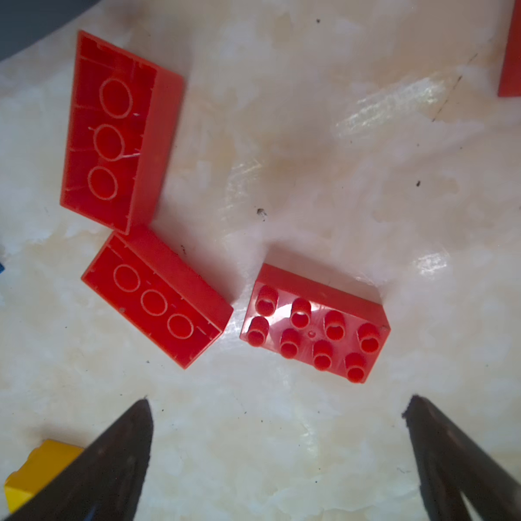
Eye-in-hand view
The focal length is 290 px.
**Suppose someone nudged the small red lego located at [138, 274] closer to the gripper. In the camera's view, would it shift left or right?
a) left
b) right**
b

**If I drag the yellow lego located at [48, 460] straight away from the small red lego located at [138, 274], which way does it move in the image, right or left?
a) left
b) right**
a

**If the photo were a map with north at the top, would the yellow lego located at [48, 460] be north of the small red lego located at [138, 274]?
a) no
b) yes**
a

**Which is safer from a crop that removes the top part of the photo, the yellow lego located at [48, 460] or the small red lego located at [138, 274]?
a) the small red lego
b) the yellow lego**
b

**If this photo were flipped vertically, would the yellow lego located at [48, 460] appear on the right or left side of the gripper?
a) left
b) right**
a

